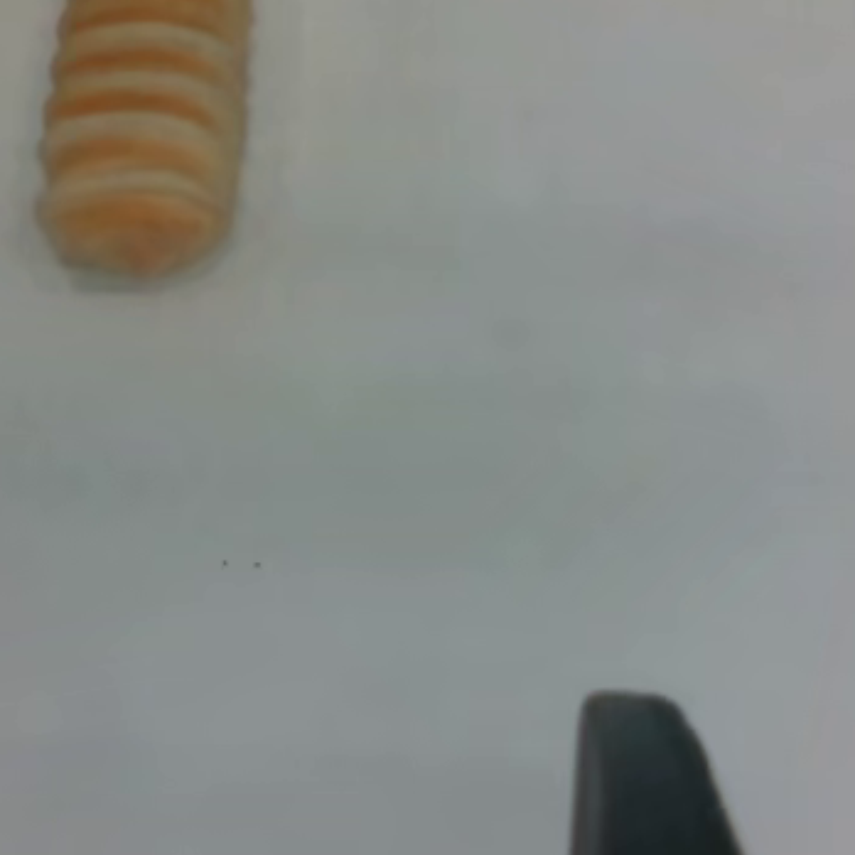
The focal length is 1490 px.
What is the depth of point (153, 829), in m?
0.411
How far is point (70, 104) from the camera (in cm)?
47.7
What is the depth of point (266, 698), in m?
0.426
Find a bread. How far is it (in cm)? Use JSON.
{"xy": [146, 114], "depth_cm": 46.8}
